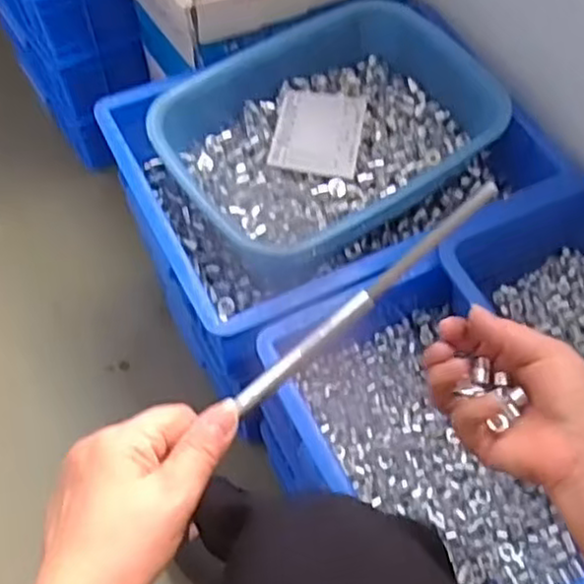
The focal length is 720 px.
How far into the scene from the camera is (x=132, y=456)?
36.1 cm

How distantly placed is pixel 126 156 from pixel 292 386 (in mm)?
297

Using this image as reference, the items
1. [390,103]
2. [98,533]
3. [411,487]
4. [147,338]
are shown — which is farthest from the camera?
[147,338]

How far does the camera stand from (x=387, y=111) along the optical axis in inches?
31.43

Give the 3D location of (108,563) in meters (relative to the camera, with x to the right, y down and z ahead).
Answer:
(-0.083, 0.124, 0.335)

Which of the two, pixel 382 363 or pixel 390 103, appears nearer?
pixel 382 363

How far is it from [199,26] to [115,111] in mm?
125

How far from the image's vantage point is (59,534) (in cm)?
35.0

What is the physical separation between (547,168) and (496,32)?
0.21m

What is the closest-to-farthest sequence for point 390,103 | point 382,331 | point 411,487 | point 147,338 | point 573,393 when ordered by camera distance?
point 573,393 → point 411,487 → point 382,331 → point 390,103 → point 147,338

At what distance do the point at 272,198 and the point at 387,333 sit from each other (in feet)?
0.59

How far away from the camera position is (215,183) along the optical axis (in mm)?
744

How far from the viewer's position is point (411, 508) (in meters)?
0.63

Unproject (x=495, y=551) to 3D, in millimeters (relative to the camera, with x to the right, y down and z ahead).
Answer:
(167, 212, 588)

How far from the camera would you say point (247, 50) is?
2.560 feet

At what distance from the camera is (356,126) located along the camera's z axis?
762 mm

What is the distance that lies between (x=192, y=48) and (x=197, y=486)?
0.55m

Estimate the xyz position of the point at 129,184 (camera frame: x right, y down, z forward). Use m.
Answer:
(-0.159, -0.105, 0.710)

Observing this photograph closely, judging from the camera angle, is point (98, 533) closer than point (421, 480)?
Yes

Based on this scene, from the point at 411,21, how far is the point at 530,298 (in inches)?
13.44

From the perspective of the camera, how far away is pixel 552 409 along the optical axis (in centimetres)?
41.8

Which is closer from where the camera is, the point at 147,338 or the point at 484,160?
the point at 484,160

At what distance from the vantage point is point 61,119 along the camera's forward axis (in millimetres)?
1072
